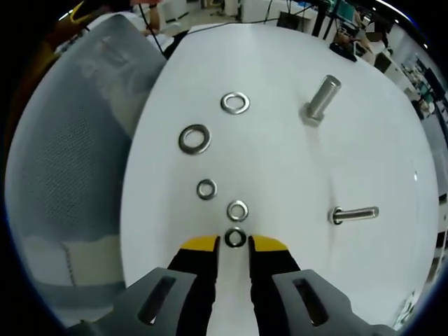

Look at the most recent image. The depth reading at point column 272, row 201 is 13cm.
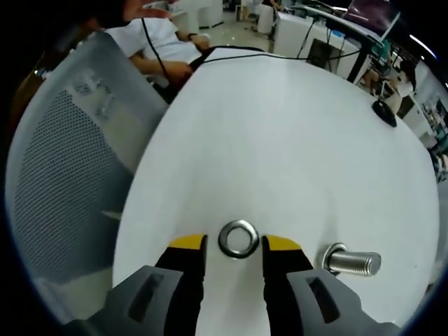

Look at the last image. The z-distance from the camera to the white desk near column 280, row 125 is 17cm.
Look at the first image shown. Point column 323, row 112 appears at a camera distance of 14cm.
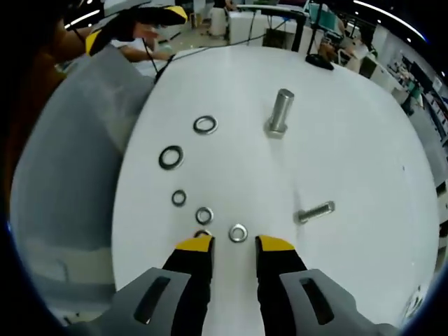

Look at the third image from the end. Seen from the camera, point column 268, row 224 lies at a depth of 12cm.
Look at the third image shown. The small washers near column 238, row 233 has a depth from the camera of 14cm.
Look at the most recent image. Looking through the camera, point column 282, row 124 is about 17cm away.
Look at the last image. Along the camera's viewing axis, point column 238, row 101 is 22cm out.
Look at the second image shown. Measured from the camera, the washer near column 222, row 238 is 12cm away.
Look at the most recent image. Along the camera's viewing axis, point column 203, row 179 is 16cm out.
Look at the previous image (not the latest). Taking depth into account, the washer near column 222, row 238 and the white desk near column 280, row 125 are 14cm apart.
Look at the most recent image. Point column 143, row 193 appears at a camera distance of 16cm.
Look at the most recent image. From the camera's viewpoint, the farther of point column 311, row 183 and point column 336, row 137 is point column 336, row 137.
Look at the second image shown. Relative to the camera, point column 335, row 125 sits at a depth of 17cm.
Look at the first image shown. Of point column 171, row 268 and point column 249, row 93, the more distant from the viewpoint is point column 249, row 93.
